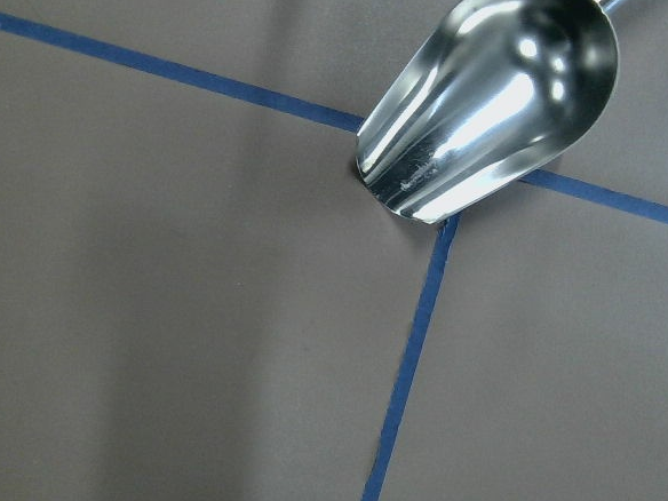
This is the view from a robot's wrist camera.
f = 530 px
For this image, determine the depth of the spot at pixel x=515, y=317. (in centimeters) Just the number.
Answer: 32.8
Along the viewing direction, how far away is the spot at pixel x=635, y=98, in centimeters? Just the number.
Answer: 32.2
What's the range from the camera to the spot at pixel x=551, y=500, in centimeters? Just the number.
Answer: 33.4
